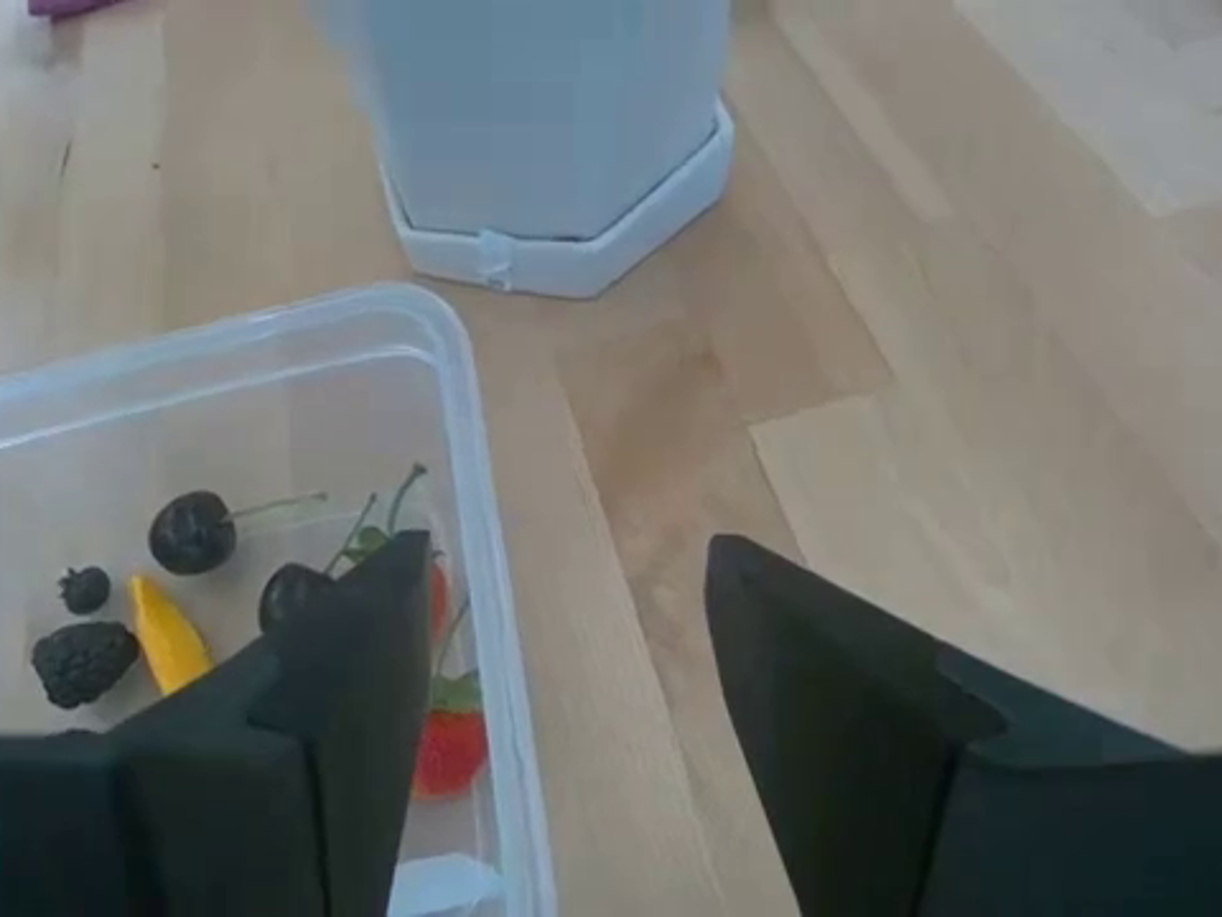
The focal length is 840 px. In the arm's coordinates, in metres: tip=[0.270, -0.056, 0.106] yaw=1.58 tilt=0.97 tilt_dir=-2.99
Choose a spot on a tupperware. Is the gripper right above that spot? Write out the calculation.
Tupperware: pixel (472, 510)
Where the gripper would land: (630, 796)
Gap right in the picture ≈ -0.022 m
Gap up in the picture ≈ 0.036 m
Picture right, in the arm's axes = (cos(yaw), sin(yaw)) = (cos(1.58), sin(1.58)) = (-0.009, 1.000)
Picture up, in the arm's axes = (-sin(yaw), cos(yaw)) = (-1.000, -0.009)
Move = gap right · picture right + gap up · picture up = -0.022 · (-0.009, 1.000) + 0.036 · (-1.000, -0.009) = (-0.036, -0.022) m
New position = tip + move = (0.270, -0.056) + (-0.036, -0.022) = (0.234, -0.078) m
Distance to move = √((-0.036)² + (-0.022)²) = 0.042 m
Lined up (within 0.02 m)? 0.042 ≥ 0.02, so no
